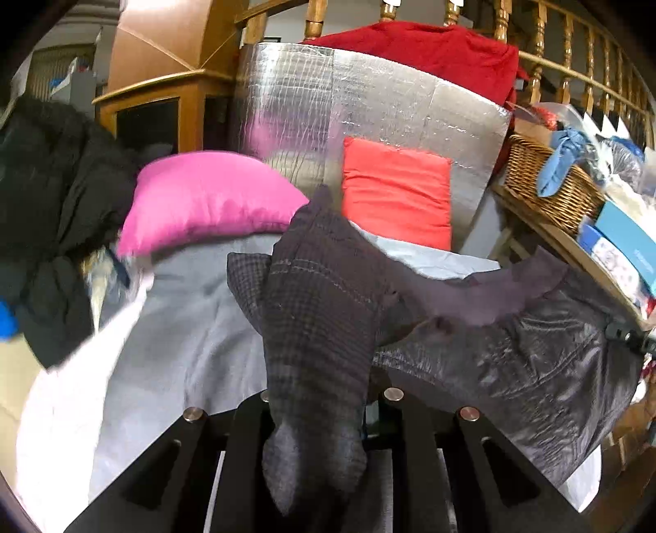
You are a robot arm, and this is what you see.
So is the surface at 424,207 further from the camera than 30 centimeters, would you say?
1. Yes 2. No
1
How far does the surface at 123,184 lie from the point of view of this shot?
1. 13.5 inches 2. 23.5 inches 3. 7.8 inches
1
